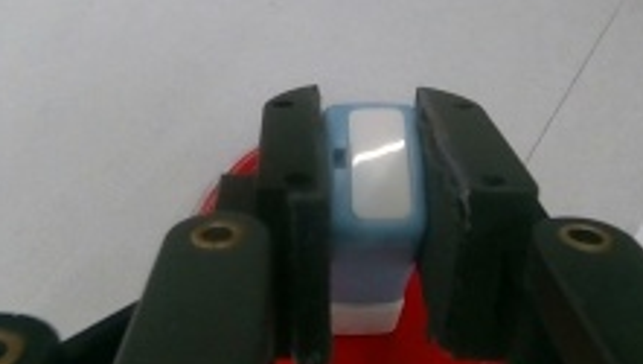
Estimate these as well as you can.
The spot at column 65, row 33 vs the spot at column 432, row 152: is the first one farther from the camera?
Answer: yes
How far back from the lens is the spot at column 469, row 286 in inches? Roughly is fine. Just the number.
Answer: 3
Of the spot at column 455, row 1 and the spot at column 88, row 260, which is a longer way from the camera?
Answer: spot at column 455, row 1
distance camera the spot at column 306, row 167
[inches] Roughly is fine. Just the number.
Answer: 4
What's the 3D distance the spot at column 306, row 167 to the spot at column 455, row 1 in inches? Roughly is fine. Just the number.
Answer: 5
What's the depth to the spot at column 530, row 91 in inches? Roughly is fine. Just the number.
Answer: 7
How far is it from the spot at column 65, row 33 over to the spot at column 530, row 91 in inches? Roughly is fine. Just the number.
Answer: 5
